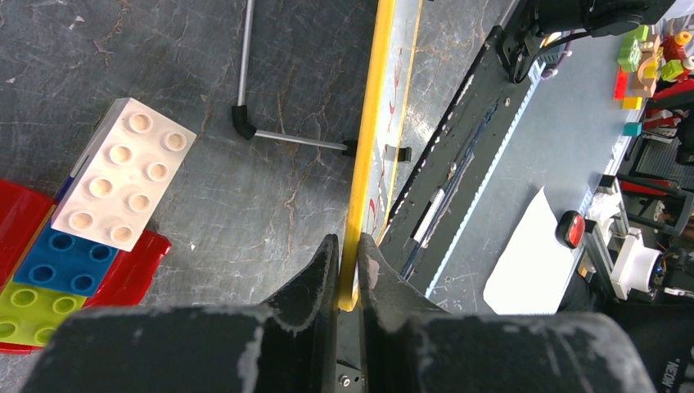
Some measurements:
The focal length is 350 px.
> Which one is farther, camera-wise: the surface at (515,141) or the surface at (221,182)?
the surface at (515,141)
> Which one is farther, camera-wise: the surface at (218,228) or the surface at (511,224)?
the surface at (511,224)
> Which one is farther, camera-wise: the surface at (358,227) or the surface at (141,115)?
the surface at (141,115)
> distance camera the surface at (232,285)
282 mm
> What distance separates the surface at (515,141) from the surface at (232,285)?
425 mm
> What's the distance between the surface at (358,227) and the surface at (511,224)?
482 mm
